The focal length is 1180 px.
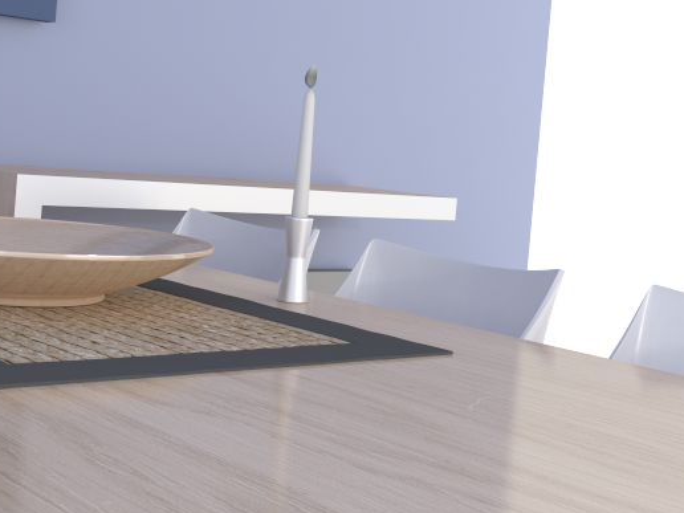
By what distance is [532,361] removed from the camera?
138cm

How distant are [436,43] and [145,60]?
3.57 ft

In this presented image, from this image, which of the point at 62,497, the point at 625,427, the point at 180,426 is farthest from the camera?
the point at 625,427

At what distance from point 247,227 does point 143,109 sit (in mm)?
759

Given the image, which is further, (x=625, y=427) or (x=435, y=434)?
(x=625, y=427)

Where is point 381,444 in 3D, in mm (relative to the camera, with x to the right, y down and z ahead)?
(31, 146, 925)

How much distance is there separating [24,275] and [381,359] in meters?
0.42

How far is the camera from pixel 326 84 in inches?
137

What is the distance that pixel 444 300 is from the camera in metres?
2.03

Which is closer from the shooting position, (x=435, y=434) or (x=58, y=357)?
(x=435, y=434)

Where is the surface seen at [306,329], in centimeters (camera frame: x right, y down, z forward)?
(-4, 9, 145)

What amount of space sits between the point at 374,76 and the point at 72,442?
284 centimetres

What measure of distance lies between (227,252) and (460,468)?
167cm

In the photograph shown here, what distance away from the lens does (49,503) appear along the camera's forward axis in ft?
2.35

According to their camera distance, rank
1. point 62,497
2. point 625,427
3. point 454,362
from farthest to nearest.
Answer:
point 454,362 → point 625,427 → point 62,497

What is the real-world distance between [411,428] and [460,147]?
2969mm

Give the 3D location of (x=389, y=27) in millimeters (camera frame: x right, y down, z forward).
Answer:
(146, -712, 3617)

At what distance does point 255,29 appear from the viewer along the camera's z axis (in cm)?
329

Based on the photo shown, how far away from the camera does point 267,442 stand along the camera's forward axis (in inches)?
35.6

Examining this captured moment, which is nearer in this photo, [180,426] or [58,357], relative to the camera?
[180,426]

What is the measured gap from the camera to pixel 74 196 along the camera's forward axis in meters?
2.48

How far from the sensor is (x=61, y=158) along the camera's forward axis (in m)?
2.95

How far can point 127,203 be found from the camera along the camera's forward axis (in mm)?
2565
